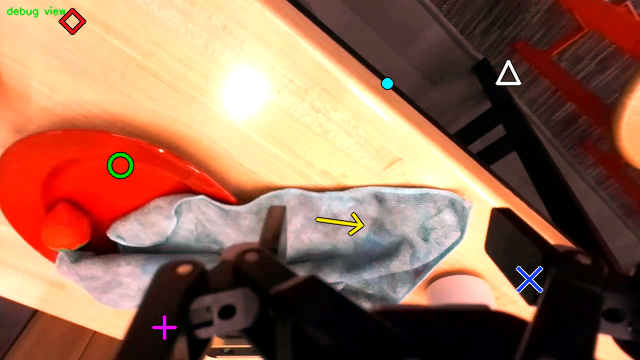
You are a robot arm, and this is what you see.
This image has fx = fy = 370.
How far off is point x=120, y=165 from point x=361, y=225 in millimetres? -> 228 mm.
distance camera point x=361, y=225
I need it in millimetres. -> 352 mm.
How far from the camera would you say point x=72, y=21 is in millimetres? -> 248 mm.
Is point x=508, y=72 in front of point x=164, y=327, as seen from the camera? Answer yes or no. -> No.
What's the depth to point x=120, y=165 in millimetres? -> 333 mm.
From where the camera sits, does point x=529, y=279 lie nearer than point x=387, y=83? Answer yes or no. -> Yes.
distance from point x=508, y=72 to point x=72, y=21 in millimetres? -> 1288 mm.
